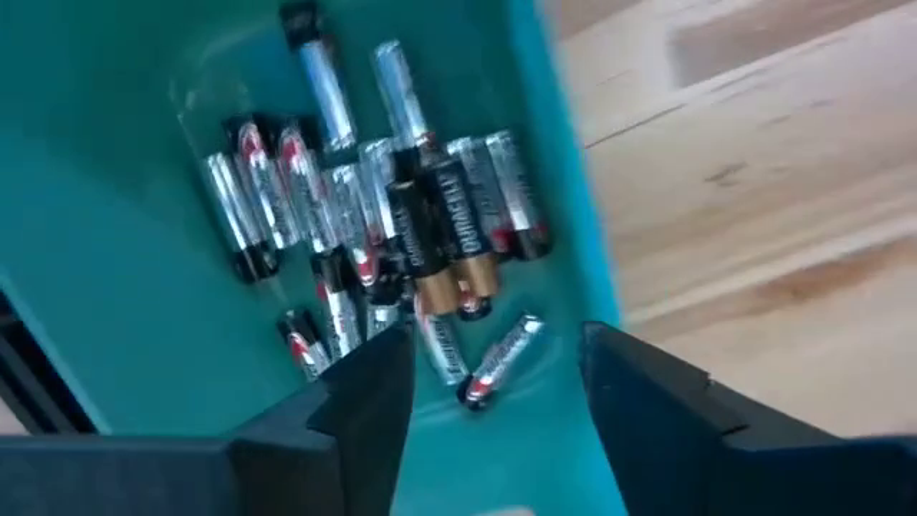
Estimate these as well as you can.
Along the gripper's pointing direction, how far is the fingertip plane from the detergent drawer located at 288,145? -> not in this picture
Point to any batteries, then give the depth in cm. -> 380,237, 17.0 centimetres
